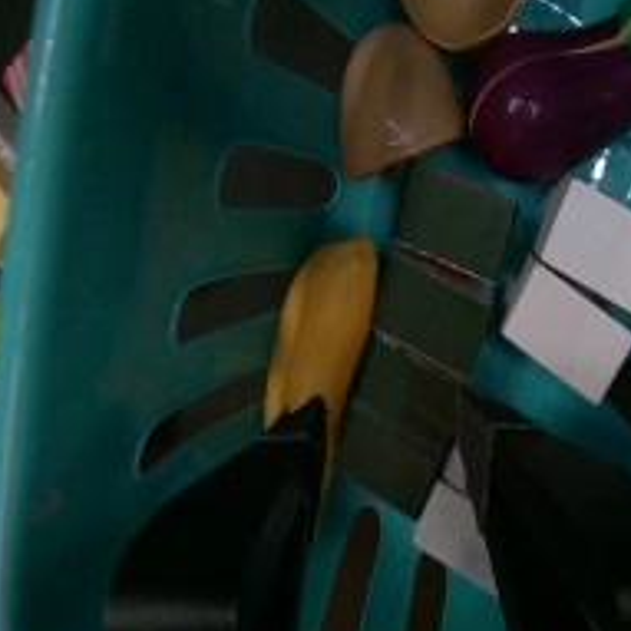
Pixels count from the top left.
In this image, the depth of the white blocks at (602, 282) is roughly 6.4 inches.
The distance between the lens and point (427, 480) is 7.6 inches.
As far as I can tell, point (454, 289) is 7.0 inches from the camera.
Seen from the camera, point (576, 219) lies at a depth of 6.4 inches.
In this photo, of point (563, 526) and the dark green sushi roll at (424, 332), the more distant one is the dark green sushi roll at (424, 332).
From the lens, point (232, 533) is about 3.3 inches away.
A straight line from the dark green sushi roll at (424, 332) to point (566, 332) would be 1.9 inches long.
